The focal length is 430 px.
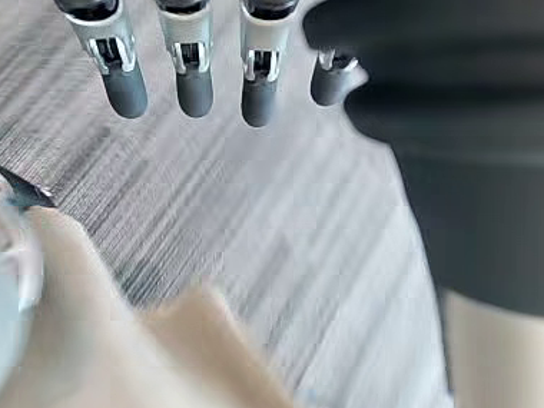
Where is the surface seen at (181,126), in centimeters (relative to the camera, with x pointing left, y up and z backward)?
(13.3, 11.3, -61.5)

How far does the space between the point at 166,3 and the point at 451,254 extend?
10.0 cm

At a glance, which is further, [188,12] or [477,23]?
[188,12]

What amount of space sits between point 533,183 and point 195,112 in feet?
0.457

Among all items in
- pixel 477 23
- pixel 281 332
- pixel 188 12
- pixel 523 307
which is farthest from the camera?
pixel 281 332

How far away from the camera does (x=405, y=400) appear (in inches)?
31.31

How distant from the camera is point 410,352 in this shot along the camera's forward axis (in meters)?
0.805

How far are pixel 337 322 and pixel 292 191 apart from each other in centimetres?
22.4

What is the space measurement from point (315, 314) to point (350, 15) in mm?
683

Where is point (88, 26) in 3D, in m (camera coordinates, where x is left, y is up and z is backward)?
(0.051, 0.050, -0.113)

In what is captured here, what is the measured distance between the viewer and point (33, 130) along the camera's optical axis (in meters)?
0.513

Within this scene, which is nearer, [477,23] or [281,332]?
[477,23]

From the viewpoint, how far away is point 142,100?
6.16 inches

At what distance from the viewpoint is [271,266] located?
0.679 m

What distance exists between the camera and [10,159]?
50.0 cm

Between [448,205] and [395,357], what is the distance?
78.2cm

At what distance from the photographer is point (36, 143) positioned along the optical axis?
1.691 ft

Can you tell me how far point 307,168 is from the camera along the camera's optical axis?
71.3 cm

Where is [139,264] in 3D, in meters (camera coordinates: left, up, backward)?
(0.182, -0.082, -0.583)

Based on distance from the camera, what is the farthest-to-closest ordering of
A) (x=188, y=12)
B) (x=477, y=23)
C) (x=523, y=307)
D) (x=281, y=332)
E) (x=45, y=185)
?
(x=281, y=332)
(x=45, y=185)
(x=188, y=12)
(x=523, y=307)
(x=477, y=23)

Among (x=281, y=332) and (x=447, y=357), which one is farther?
(x=281, y=332)

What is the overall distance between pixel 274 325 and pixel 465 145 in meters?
0.647

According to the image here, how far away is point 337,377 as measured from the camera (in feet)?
2.387
